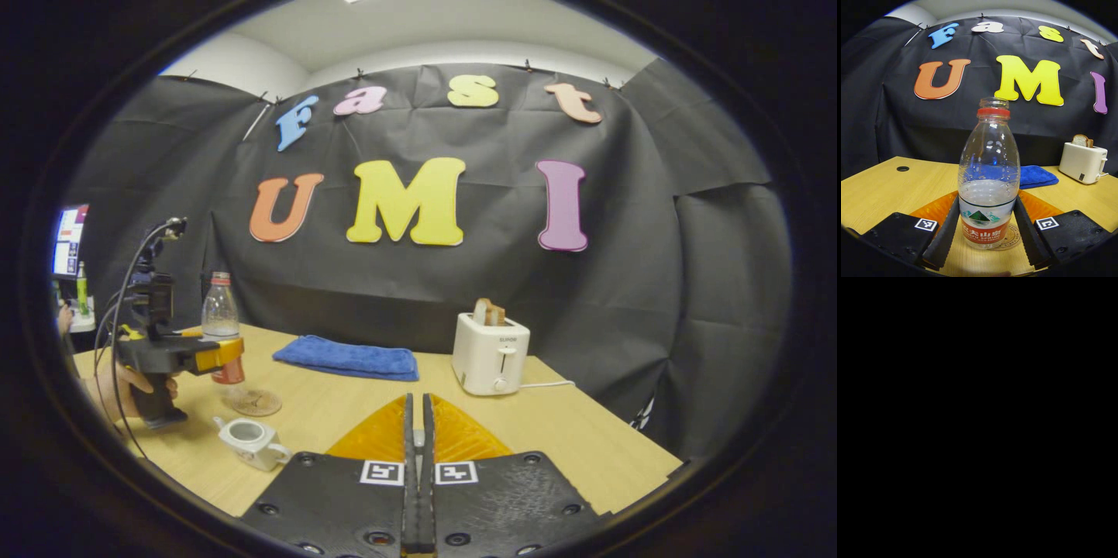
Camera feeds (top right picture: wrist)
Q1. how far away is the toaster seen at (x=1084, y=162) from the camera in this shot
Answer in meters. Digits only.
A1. 0.327

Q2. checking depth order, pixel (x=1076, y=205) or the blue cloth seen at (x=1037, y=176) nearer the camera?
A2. pixel (x=1076, y=205)

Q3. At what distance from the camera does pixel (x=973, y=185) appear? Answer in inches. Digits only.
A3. 3.6

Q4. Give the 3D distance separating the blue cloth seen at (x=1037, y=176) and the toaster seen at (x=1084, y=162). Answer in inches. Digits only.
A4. 7.9

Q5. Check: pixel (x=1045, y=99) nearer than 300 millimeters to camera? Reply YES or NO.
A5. NO.

